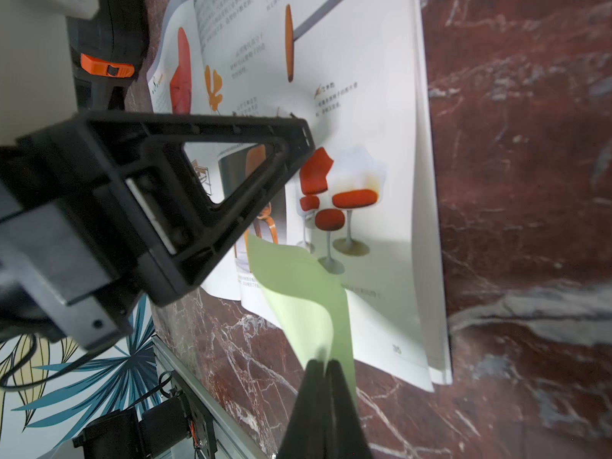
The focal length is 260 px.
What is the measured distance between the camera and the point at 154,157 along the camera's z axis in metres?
0.094

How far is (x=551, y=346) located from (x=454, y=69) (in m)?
0.092

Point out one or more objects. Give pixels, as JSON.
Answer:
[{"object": "pale green sticky note", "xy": [303, 293]}]

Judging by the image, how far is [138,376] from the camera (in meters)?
0.676

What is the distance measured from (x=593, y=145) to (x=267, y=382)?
0.824 ft

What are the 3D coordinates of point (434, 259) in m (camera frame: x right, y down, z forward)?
(0.053, 0.012, 0.102)

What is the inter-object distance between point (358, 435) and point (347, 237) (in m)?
0.086

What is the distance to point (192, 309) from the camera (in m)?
0.379

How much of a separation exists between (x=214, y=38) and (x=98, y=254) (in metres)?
0.196

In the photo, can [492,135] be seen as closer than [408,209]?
Yes

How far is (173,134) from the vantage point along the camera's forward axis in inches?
3.74

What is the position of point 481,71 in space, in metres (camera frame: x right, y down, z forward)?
(0.058, -0.048, 0.080)

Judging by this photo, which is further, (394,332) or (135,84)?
(135,84)

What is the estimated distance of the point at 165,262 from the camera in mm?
96

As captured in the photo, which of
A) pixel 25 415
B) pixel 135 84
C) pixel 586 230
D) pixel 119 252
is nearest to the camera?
pixel 586 230

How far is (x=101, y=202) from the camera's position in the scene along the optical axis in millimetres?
88

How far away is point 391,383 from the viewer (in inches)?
5.06

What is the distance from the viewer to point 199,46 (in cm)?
23.2
